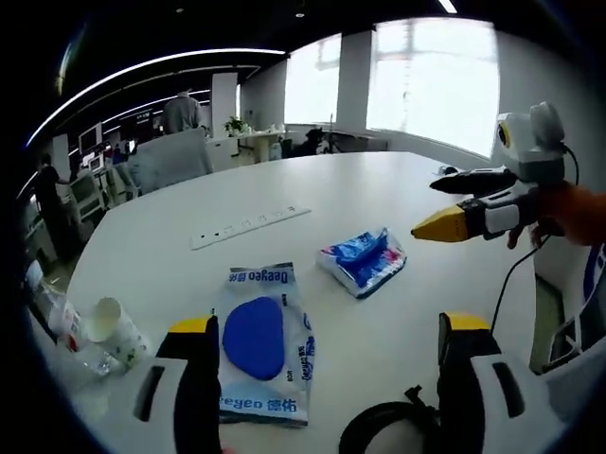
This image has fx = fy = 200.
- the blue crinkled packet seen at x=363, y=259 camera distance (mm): 309
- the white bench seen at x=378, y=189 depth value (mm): 664
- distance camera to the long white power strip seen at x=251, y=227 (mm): 418
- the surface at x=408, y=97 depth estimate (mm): 1862
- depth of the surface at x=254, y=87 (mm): 4370
